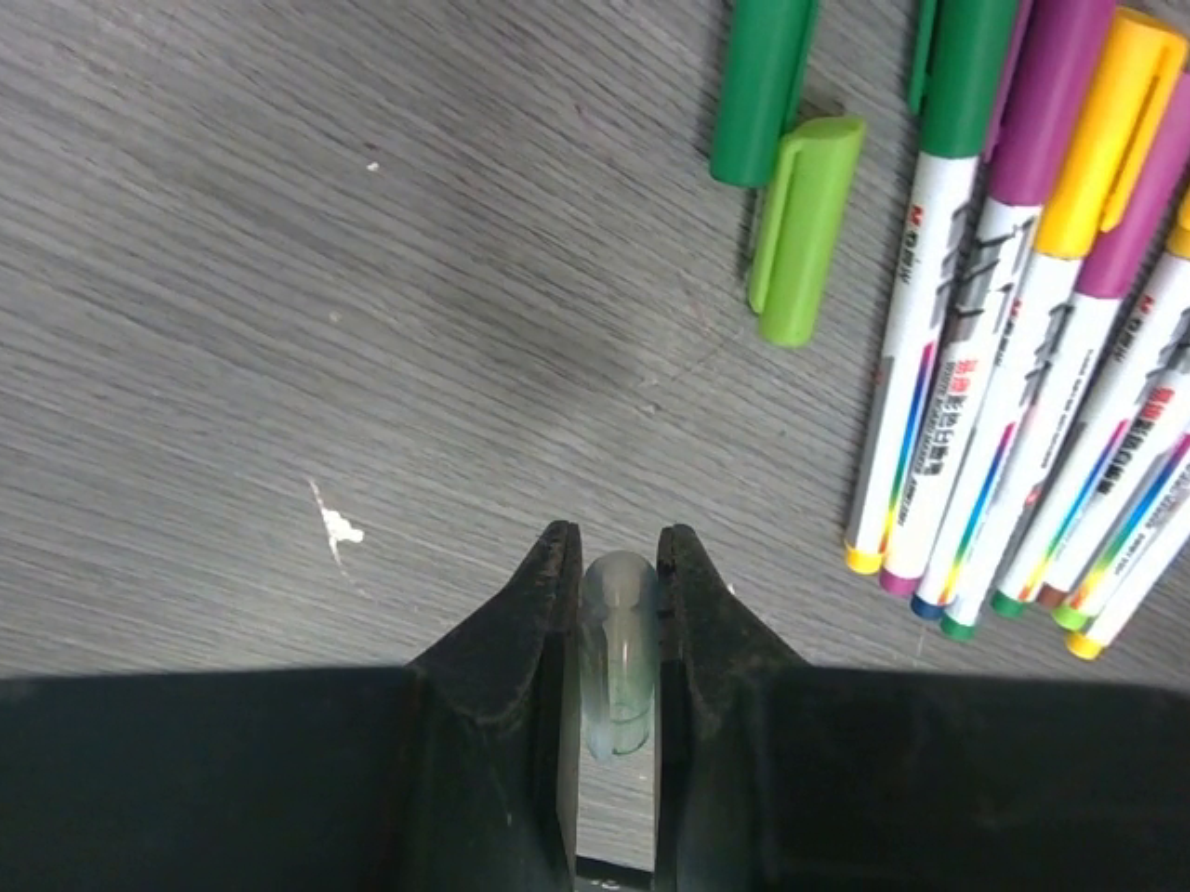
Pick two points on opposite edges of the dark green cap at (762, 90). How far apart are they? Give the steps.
Actual size: about 1.3 cm
Edges: (721, 84), (798, 97)
Size in pixels = sqrt((798 - 721)^2 + (97 - 84)^2) = 78 px
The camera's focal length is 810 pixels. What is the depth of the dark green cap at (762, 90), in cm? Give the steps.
Distance = focal length * actual size / size in pixels = 810 * 1.3 / 78 = 13.5 cm
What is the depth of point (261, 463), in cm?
17.1
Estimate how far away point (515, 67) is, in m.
0.132
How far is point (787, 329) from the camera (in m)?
0.154
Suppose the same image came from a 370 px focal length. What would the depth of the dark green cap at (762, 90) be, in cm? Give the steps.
Distance = focal length * actual size / size in pixels = 370 * 1.3 / 78 = 6.2 cm
